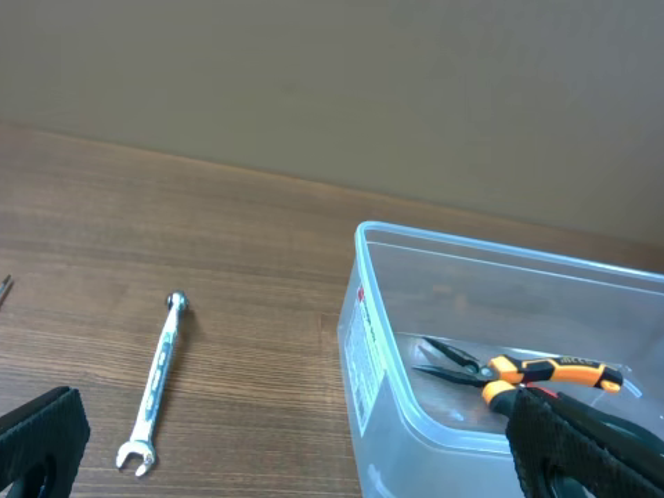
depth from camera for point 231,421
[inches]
10.9
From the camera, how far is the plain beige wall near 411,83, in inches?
22.3
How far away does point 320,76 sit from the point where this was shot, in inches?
21.7
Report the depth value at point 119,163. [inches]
20.6
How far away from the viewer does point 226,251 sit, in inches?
16.9
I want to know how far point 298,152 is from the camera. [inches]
23.7
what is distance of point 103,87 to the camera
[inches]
20.9
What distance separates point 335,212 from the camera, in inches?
22.0
